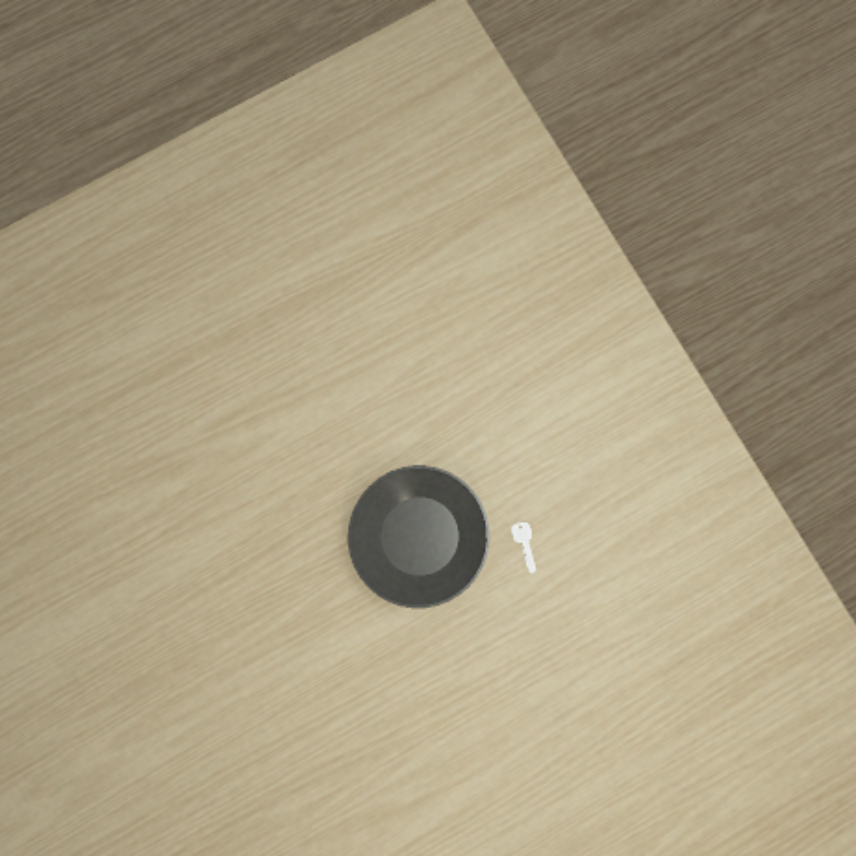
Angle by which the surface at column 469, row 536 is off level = 32 degrees
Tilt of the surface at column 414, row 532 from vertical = 90 degrees
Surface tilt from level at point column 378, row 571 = 33 degrees
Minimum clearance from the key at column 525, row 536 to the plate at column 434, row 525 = 1.2 inches
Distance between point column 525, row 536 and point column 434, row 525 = 3.8 inches
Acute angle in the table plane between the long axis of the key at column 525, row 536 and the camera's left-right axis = 76 degrees
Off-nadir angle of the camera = 9 degrees
